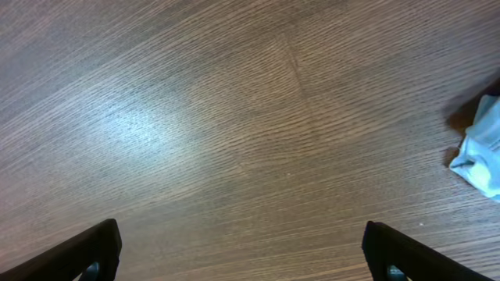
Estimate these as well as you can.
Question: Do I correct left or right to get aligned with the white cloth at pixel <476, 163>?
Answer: That's right.

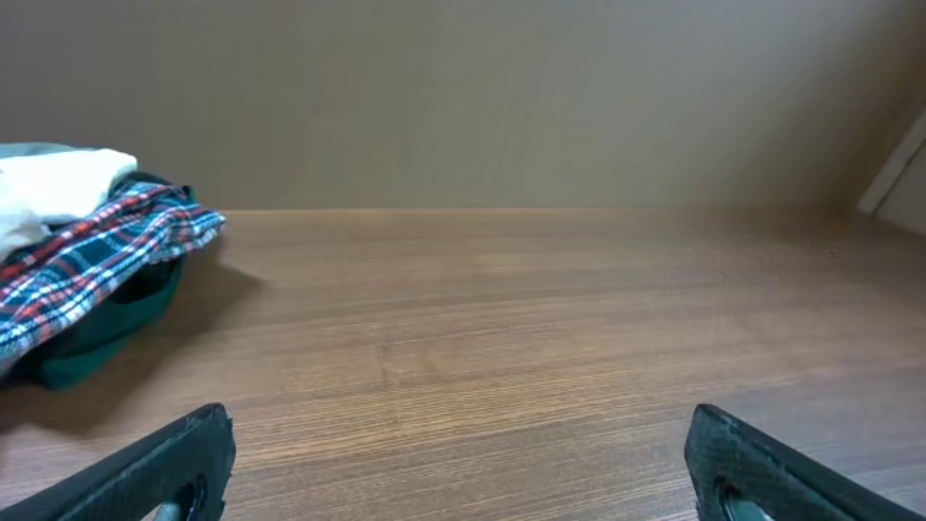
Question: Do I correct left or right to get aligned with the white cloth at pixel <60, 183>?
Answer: That's left.

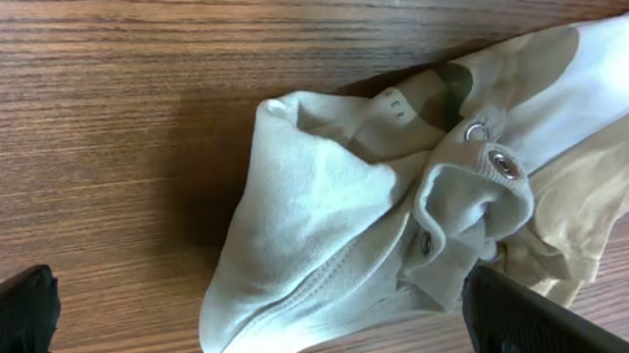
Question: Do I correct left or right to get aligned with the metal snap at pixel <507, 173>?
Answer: That's right.

